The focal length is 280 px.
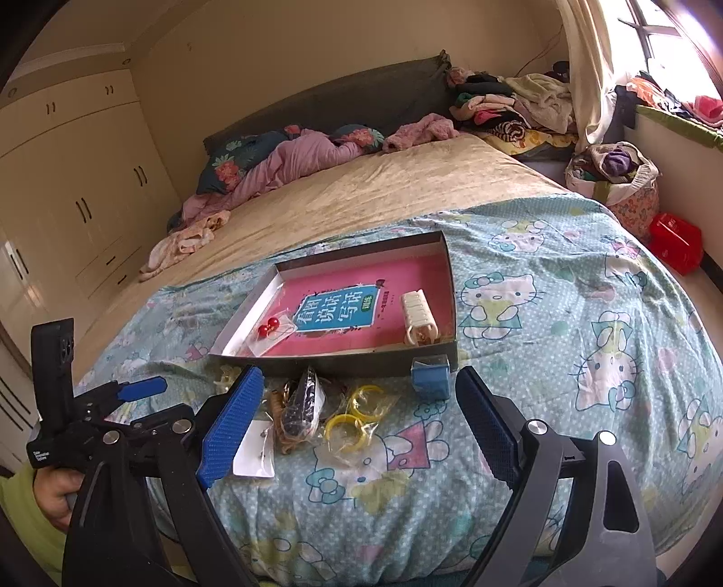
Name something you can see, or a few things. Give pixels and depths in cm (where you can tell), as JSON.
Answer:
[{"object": "shallow box", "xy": [335, 359], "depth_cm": 26.1}, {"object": "small blue box", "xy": [432, 377], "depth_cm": 21.4}, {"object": "laundry basket", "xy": [619, 181]}, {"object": "red bag", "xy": [676, 242]}, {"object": "white card bag", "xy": [255, 449], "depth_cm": 22.9}, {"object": "cartoon-cat quilt", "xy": [565, 316], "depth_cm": 24.0}]

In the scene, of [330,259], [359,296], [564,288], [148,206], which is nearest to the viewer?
[564,288]

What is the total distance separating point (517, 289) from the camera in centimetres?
29.5

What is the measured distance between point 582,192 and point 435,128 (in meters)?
0.850

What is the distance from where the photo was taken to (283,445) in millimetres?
236

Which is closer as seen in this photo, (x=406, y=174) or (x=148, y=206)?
(x=406, y=174)

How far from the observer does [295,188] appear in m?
1.282

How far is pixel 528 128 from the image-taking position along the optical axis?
116.7 cm

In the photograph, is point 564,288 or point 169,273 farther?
point 169,273

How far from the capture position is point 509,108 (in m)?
1.150

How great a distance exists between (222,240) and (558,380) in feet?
3.479

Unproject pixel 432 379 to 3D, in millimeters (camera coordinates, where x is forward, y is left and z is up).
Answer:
(213, -59, -67)

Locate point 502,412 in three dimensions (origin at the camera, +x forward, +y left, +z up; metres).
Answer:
(0.076, -0.047, -0.038)

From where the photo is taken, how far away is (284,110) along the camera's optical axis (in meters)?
1.802

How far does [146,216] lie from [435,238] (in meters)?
2.837

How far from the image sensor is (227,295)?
0.525m

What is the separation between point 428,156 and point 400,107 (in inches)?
40.58

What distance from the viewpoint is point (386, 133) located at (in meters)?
1.776
